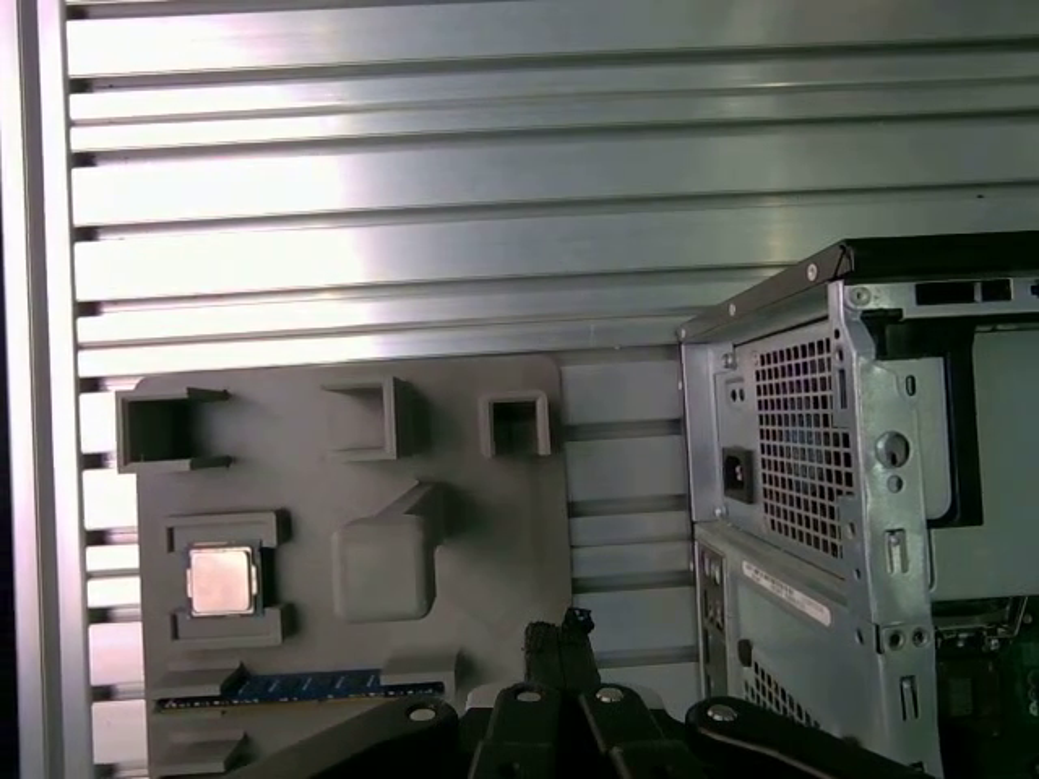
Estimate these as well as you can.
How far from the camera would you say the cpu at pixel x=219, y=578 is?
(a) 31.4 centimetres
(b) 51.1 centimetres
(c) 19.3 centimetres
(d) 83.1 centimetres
a
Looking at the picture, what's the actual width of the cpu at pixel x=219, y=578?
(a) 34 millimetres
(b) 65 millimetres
a
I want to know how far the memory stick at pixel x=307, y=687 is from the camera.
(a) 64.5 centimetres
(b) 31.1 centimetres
b
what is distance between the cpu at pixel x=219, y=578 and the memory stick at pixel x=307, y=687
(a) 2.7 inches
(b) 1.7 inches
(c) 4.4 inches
a
